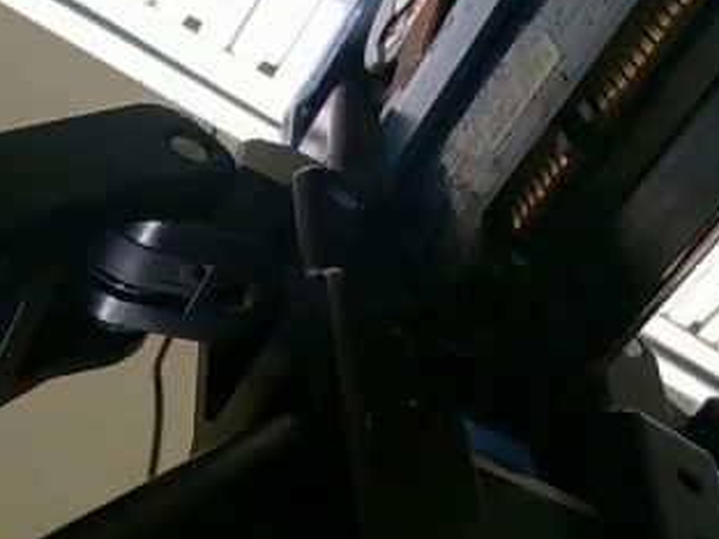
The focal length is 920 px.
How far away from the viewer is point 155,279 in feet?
0.344

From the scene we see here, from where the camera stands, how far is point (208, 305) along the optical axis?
0.109m

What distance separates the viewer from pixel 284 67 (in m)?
0.430

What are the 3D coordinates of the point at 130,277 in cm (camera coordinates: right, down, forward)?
(-2.6, 0.1, 10.4)

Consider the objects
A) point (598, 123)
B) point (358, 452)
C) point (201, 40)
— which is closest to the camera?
point (358, 452)

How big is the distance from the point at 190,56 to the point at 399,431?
0.373 m

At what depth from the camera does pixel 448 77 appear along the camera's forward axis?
0.132 metres

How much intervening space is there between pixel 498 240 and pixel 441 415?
31 millimetres

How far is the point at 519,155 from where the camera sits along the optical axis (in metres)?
0.110

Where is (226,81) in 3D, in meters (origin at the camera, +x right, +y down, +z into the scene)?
(-0.063, -0.090, 0.435)

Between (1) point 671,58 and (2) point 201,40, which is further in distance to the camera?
(2) point 201,40

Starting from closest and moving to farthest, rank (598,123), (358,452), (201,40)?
(358,452), (598,123), (201,40)

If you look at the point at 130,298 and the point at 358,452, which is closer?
the point at 358,452

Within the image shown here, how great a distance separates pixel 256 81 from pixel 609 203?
1.146ft

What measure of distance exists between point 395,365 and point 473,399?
0.028 m

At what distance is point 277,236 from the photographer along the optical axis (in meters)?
0.115

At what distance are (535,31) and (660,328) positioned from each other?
41.2 centimetres

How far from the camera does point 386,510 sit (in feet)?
0.243

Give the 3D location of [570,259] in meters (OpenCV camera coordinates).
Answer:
(0.025, -0.001, 0.108)

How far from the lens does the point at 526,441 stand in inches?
4.57

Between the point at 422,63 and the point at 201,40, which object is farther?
the point at 201,40

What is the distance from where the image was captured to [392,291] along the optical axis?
10.4cm

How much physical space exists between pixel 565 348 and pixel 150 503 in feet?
0.182
